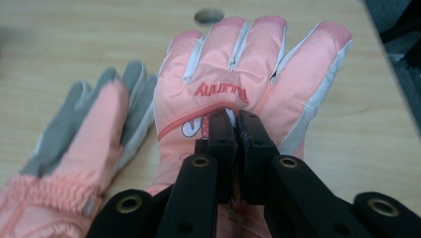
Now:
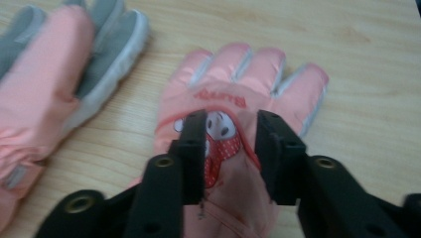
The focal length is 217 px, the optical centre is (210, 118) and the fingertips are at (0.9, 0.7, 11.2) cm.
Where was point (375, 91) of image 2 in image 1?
[351, 110]
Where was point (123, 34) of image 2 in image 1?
[148, 93]
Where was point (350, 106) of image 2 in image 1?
[332, 125]
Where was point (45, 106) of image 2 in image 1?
[105, 154]
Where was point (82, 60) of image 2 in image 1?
[124, 118]
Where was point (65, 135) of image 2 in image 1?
[115, 173]
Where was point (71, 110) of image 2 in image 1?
[119, 154]
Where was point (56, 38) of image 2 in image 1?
[106, 105]
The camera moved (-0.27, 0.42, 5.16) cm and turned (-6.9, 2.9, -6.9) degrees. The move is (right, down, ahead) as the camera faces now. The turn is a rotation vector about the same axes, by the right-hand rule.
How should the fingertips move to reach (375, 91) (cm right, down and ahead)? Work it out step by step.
Same point in image 1: (351, 110)
Lens distortion: small
Corrected for the turn = (351, 110) rotated by (6.9, -2.9, 6.9) degrees = (338, 100)
Parallax in x = 338 - 375 = -37 px
Pixels from centre = 338 - 210 = 128 px
Depth = (focal length · move right - pixels from centre · move ahead) / parallax = (217 · (-0.27) - 128 · 5.16) / (-37) = (-58.59 - 660.48) / (-37) = -719.07 / (-37) = 19.4 cm
Right of the camera ≈ 15.0 cm
Down from the camera ≈ -2.5 cm
From the fingertips = (right, down, depth) - fingertips = (15.0, -2.5, 19.4) - (0.9, 0.7, 11.2) = (14.1, -3.2, 8.2) cm
Would the fingertips close on that exact spot? no
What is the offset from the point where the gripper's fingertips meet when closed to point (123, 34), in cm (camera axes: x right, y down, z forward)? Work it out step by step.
Same point in image 1: (148, 93)
Lens distortion: small
Corrected for the turn = (148, 93) rotated by (6.9, -2.9, 6.9) degrees = (140, 57)
Parallax in y = 57 - 34 = 23 px
Pixels from centre = 57 - 118 = -61 px
Depth = (focal length · move down - pixels from centre · move ahead) / parallax = (217 · 0.42 - (-61) · 5.16) / 23 = (91.14 - (-314.76)) / 23 = 405.9 / 23 = 17.6 cm
Right of the camera = (x - centre x) · depth / focal length = (123 - 210) · 17.6 / 217 = -7.1 cm
Down from the camera = (y - centre y) · depth / focal length = (34 - 118) · 17.6 / 217 = -6.8 cm
From the fingertips = (right, down, depth) - fingertips = (-7.1, -6.8, 17.6) - (0.9, 0.7, 11.2) = (-8.0, -7.5, 6.4) cm
Would the fingertips close on that exact spot? no
